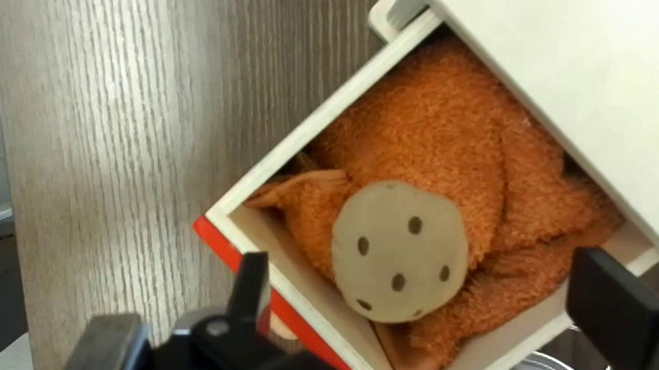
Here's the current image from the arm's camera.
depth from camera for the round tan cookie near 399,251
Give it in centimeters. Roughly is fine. Roughly 20 centimeters.
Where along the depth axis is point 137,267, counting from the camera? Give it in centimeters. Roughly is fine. Roughly 28 centimeters.
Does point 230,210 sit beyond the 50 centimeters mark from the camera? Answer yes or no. No.
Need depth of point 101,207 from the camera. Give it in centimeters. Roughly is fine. Roughly 28 centimeters.
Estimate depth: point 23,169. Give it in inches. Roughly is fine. Roughly 11 inches.
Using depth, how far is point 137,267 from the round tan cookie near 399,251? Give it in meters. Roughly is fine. Roughly 0.15 meters.
